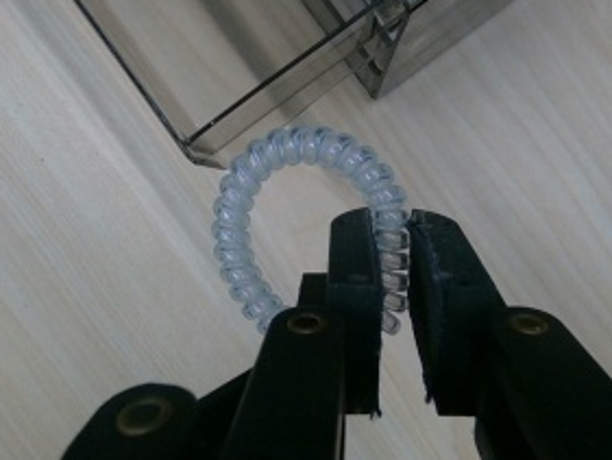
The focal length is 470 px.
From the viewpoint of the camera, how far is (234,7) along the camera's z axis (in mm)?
224

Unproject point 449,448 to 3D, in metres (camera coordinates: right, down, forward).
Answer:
(0.071, 0.107, 0.228)

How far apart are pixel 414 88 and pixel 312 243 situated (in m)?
0.09

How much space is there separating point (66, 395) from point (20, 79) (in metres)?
0.15

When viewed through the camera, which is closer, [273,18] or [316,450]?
[316,450]

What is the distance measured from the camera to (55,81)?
0.763 feet

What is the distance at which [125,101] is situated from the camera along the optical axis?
23.0 cm

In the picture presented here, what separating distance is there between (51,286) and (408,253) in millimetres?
201

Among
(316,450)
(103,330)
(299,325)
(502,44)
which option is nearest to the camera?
(316,450)

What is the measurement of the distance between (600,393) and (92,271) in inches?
8.91

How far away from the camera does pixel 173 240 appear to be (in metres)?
0.23

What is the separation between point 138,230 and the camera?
9.16 inches

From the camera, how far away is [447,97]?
219mm

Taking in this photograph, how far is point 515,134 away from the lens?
217 millimetres

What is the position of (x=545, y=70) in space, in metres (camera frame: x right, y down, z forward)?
(0.115, -0.076, 0.214)

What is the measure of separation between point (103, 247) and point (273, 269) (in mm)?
81

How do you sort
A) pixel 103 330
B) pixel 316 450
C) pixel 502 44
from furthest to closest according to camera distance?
pixel 103 330 > pixel 502 44 > pixel 316 450

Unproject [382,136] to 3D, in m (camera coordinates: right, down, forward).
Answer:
(0.037, -0.045, 0.222)

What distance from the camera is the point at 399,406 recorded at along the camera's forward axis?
0.750ft

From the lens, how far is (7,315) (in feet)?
0.78

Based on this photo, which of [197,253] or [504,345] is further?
[197,253]

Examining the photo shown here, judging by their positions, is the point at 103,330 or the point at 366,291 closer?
the point at 366,291

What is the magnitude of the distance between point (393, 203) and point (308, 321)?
3.3 cm
